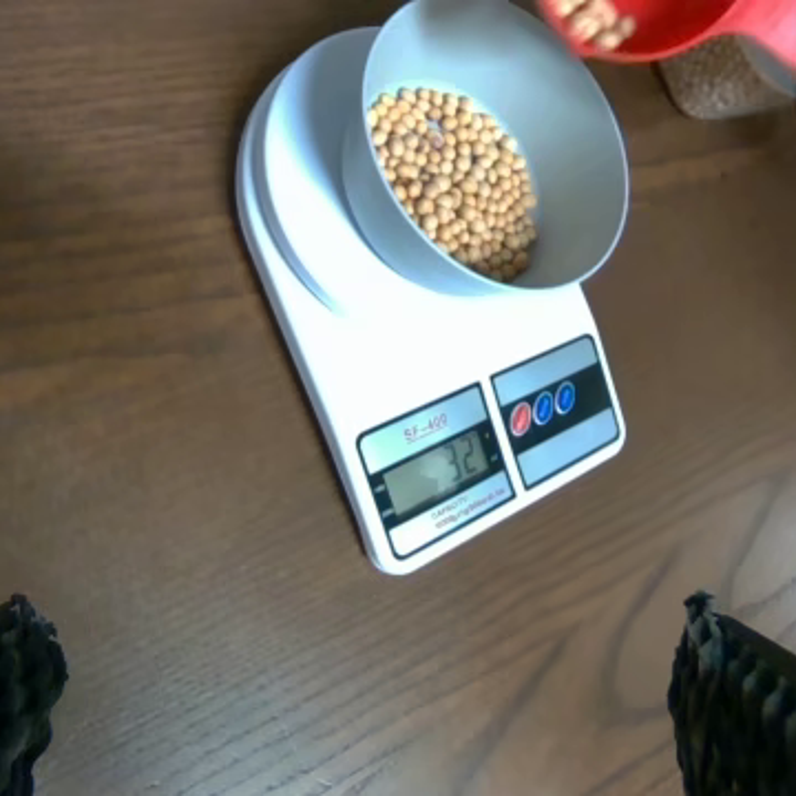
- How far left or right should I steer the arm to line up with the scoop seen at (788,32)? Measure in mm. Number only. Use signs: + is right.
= 118
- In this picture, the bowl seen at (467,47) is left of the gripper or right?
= right
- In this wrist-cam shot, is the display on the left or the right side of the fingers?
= right
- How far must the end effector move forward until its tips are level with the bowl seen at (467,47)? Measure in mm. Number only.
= 260
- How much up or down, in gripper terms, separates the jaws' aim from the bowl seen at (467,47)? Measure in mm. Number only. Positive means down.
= -72
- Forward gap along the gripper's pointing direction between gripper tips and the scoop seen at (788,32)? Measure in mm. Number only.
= 156
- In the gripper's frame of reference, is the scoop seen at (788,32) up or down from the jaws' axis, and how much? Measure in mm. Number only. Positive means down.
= -77
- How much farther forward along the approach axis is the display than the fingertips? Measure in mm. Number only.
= 197
